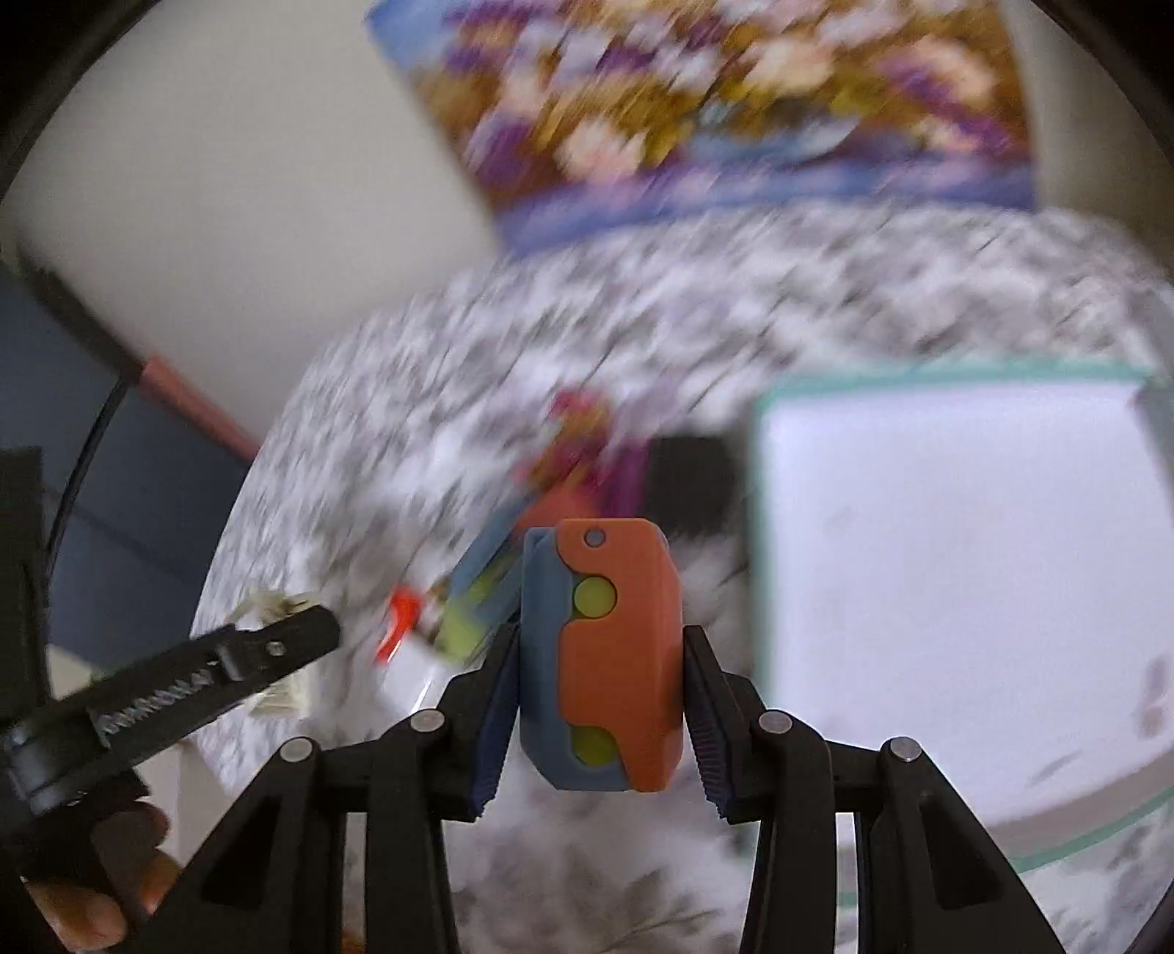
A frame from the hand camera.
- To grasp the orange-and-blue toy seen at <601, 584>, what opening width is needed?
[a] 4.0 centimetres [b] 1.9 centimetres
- [a] 4.0 centimetres
